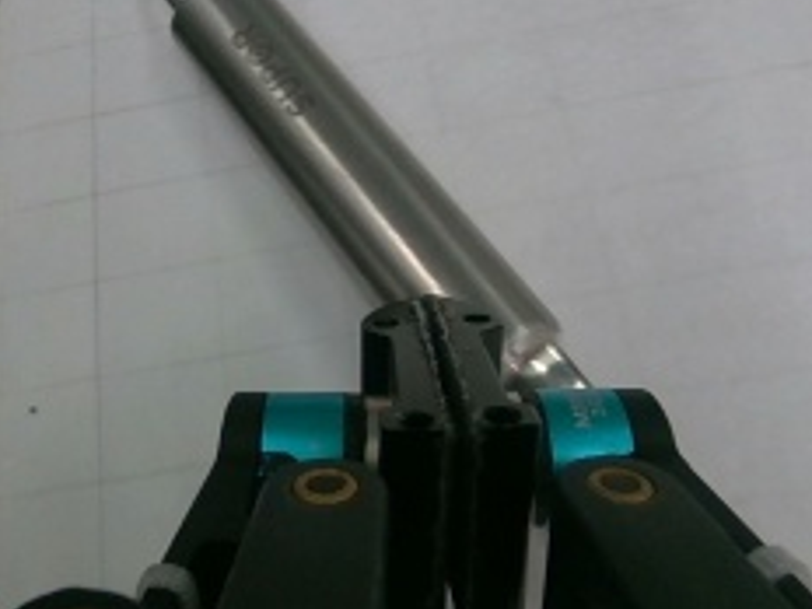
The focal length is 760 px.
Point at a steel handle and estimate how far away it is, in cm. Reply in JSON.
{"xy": [358, 141], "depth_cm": 14.2}
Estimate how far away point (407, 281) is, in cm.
11.9
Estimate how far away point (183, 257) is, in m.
0.148
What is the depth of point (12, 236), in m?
0.154
